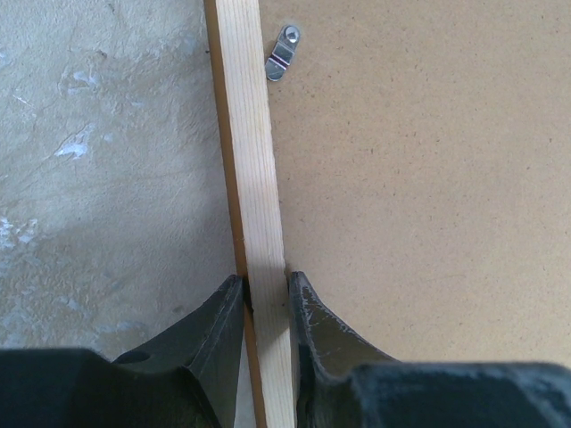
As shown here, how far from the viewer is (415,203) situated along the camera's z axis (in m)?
0.178

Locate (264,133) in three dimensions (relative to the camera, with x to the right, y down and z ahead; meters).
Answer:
(-0.008, -0.029, 0.137)

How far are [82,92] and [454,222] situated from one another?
0.552 ft

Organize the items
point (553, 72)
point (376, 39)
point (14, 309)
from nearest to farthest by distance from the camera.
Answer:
point (14, 309) → point (376, 39) → point (553, 72)

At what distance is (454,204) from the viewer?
18.5 cm

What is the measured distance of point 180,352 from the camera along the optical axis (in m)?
0.074

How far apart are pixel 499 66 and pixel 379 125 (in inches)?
2.72

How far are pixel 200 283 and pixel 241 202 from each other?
0.038 meters

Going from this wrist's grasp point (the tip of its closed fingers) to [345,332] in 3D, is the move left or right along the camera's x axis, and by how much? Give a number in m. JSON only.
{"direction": "right", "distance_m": 0.021}

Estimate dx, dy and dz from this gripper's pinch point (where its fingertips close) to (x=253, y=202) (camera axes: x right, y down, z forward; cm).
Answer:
(-0.5, -3.0, -0.7)

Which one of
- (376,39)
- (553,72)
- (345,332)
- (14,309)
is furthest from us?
(553,72)

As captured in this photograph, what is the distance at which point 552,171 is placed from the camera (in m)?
0.199

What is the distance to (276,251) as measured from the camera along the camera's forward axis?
0.146 m

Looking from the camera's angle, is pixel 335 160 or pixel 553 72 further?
pixel 553 72

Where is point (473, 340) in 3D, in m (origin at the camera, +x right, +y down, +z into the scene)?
(0.100, 0.067, 0.201)

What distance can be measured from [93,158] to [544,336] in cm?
24.9

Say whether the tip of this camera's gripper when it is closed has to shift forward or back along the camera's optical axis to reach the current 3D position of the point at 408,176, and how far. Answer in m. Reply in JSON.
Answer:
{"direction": "forward", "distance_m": 0.028}

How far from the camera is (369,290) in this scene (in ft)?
0.581

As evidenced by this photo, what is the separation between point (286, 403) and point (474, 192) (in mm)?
131

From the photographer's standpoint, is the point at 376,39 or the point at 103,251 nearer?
the point at 103,251

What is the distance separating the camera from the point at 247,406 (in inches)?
6.43

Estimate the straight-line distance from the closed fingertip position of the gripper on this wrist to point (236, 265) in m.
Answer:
0.016

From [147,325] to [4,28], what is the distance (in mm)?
111

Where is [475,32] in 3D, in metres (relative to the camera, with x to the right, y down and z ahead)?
(0.087, -0.083, 0.175)

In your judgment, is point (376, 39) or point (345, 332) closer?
point (345, 332)

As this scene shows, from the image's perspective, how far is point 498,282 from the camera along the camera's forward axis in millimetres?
200

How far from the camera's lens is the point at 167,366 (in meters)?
0.065
